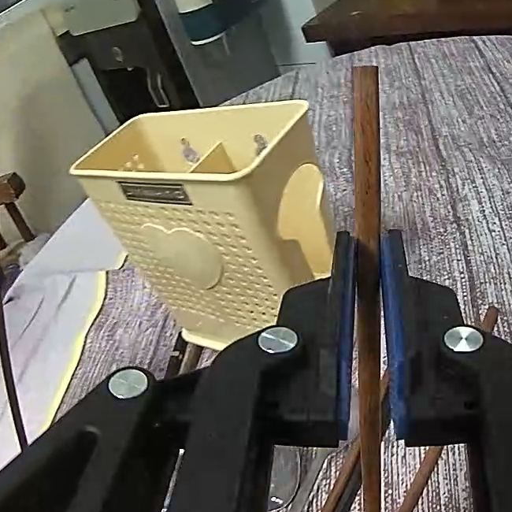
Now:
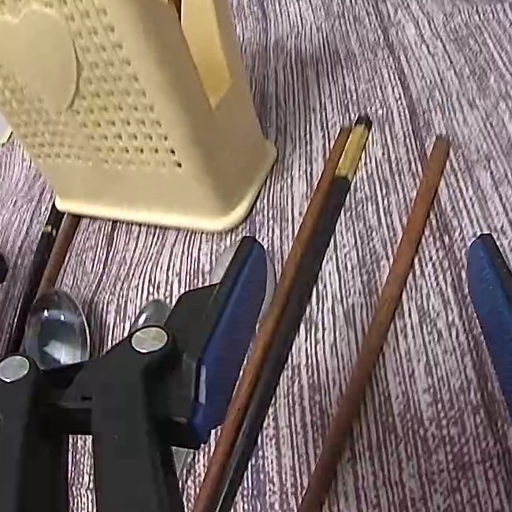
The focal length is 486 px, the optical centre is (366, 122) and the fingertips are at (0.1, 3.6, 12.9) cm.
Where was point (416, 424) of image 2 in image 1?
[455, 510]
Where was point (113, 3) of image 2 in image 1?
[256, 246]
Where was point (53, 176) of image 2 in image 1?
[182, 316]
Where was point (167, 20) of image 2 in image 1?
[294, 252]
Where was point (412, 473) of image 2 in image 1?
out of view
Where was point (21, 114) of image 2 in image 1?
[161, 278]
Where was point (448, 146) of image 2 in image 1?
[497, 314]
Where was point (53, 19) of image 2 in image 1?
[201, 240]
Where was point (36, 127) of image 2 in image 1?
[174, 288]
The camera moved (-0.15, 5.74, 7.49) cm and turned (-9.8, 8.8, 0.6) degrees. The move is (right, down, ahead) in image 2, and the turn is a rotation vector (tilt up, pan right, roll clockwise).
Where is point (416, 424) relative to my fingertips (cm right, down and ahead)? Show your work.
Same point in image 1: (455, 510)
Lens distortion: too large to triangulate
Estimated depth ≈ 13.7 cm
Right of the camera ≈ 1.6 cm
Down from the camera ≈ 9.9 cm
Offset = (right, down, depth) - fingertips = (1.6, 9.9, 13.7) - (0.1, 3.6, 12.9) = (1.5, 6.3, 0.8) cm
Between the fingers? no
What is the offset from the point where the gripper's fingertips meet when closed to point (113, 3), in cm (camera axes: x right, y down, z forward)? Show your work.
Same point in image 1: (256, 246)
Lens distortion: too large to triangulate
Estimated depth ≈ 13.6 cm
Right of the camera ≈ -8.1 cm
Down from the camera ≈ -3.8 cm
Offset = (right, down, depth) - fingertips = (-8.1, -3.8, 13.6) - (0.1, 3.6, 12.9) = (-8.2, -7.4, 0.7) cm
Between the fingers? no
